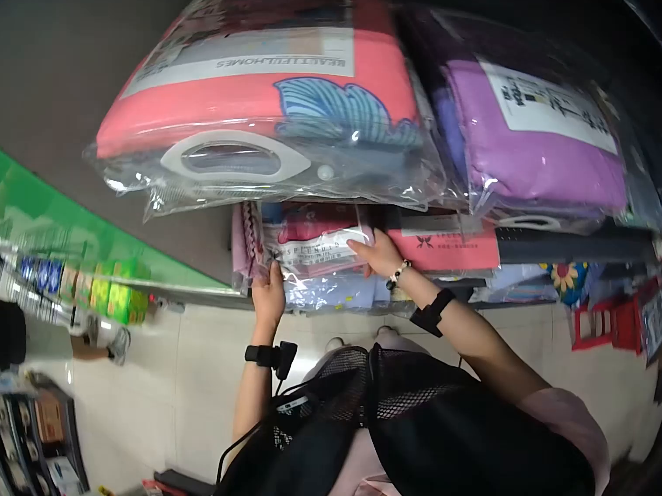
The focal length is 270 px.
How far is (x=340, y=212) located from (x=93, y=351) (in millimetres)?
1528

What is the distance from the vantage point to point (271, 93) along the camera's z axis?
15.3 cm

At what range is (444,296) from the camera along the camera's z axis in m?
0.39

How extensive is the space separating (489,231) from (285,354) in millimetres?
501

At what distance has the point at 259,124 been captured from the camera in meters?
0.15

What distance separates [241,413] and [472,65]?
542 mm

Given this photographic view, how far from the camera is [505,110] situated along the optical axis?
186mm

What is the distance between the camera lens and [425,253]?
527mm

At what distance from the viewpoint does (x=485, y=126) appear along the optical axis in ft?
0.63

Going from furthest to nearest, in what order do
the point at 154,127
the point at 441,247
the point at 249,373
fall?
the point at 441,247 → the point at 249,373 → the point at 154,127

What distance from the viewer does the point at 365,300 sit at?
0.85 meters

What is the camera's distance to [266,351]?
0.40 metres

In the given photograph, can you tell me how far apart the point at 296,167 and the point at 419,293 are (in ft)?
1.03

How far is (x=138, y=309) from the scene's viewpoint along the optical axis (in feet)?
3.50

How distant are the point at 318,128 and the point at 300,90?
0.03 m

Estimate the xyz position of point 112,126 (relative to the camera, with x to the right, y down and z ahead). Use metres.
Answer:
(-0.178, -0.102, 0.150)

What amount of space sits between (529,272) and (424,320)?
2.248 ft

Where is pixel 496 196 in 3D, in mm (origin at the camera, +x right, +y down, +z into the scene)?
(150, -45, 205)

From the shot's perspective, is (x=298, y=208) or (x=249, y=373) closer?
(x=249, y=373)

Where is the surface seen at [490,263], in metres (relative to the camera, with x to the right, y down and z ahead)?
(0.357, 0.034, 0.526)

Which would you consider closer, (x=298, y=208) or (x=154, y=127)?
(x=154, y=127)

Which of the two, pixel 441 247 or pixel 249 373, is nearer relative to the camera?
pixel 249 373

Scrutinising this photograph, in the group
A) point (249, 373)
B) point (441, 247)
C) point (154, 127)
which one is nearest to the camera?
point (154, 127)
